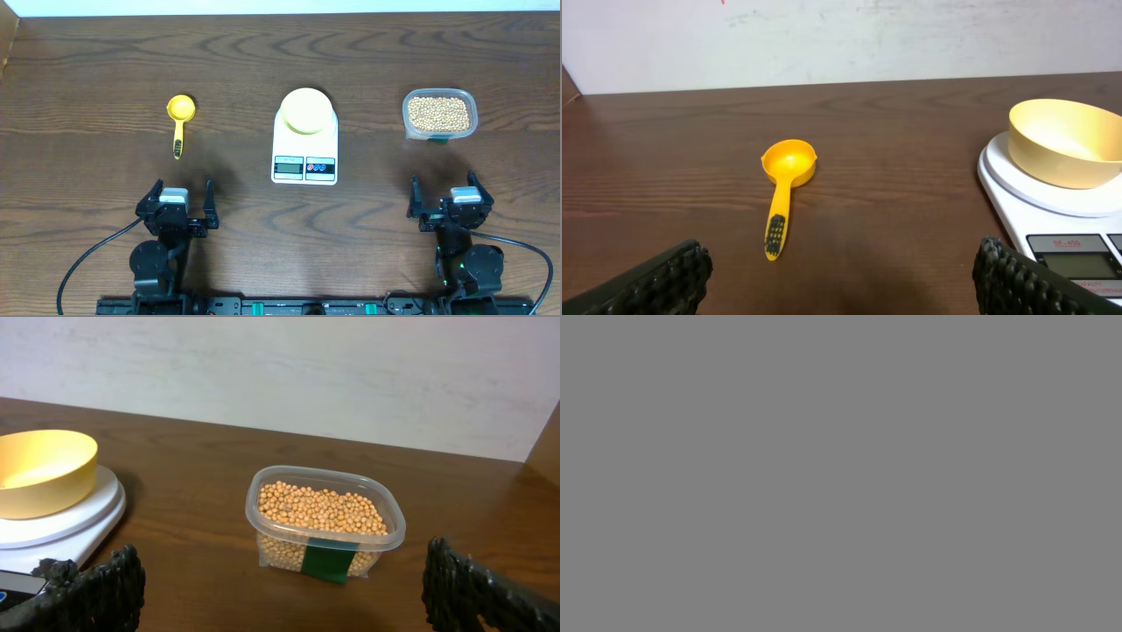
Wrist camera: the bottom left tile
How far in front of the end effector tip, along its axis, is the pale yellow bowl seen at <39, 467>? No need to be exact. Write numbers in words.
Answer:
nine inches
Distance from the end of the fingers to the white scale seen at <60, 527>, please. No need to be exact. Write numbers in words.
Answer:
eleven inches
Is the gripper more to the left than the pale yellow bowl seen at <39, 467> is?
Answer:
no
